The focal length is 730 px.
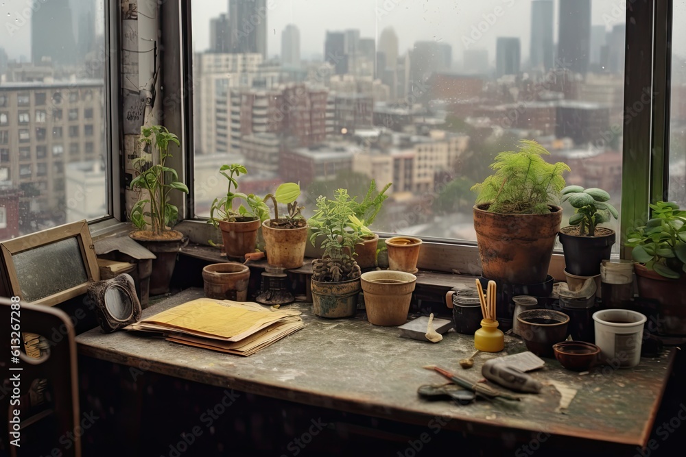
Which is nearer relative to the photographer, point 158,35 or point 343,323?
point 343,323

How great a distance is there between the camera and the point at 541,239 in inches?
98.6

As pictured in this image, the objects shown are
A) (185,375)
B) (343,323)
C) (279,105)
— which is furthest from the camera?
(279,105)

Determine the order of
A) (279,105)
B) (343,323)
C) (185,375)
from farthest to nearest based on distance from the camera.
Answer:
1. (279,105)
2. (343,323)
3. (185,375)

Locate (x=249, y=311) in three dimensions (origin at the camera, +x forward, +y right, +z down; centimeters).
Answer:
(271, -35, 31)

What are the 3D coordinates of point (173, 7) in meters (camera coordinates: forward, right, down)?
(3.22, -0.75, -0.97)

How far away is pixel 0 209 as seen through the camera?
8.73ft

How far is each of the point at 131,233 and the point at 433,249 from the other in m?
1.27

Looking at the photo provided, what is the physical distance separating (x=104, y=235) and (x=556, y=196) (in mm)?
1825

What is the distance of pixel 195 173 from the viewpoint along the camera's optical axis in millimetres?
3357

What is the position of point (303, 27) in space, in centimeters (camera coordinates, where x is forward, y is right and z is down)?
(306, -16, -84)

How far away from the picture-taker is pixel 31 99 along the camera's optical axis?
9.11 feet

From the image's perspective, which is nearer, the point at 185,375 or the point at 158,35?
the point at 185,375

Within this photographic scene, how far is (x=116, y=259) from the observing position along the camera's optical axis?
289 centimetres

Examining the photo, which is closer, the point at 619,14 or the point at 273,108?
the point at 619,14

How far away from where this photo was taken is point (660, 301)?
2.38 m

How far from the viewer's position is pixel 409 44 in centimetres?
286

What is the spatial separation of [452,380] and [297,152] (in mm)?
1387

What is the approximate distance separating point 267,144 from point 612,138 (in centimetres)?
142

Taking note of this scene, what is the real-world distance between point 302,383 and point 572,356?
81 cm

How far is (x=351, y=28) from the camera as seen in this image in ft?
9.71

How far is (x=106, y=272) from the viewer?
275 cm

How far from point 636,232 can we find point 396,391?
1.02 m
